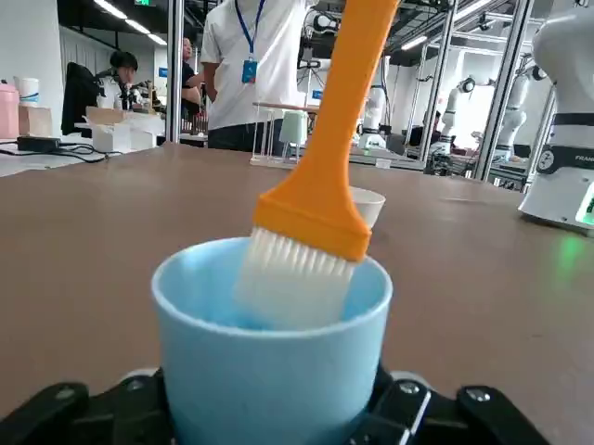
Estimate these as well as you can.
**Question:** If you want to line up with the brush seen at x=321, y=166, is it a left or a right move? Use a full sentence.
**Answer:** To bring the tool in line with the brush seen at x=321, y=166, nudge it right.

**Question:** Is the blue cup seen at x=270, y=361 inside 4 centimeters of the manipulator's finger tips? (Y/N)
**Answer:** N

